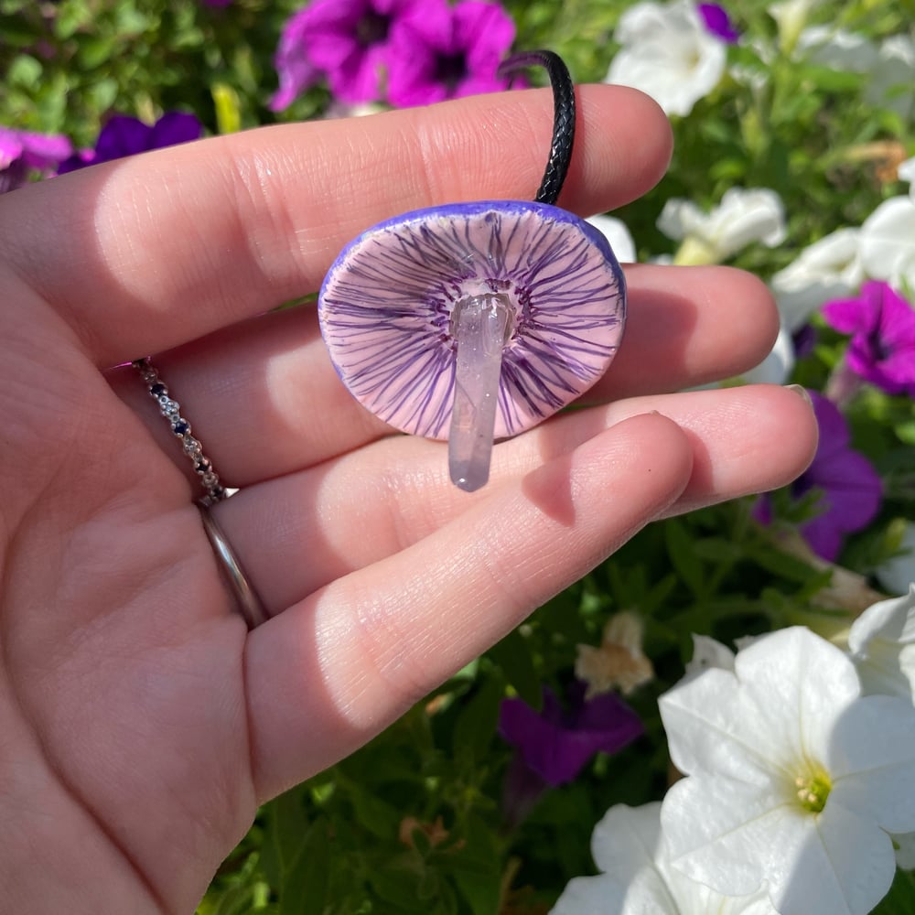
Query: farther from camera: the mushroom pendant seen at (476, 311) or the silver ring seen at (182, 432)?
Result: the silver ring
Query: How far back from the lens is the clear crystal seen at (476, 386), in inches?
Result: 5.7 inches
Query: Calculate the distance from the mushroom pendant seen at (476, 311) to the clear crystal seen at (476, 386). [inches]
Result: 0.3 inches
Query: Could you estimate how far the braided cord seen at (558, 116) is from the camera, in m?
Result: 0.159 metres
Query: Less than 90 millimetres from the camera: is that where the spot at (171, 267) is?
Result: no
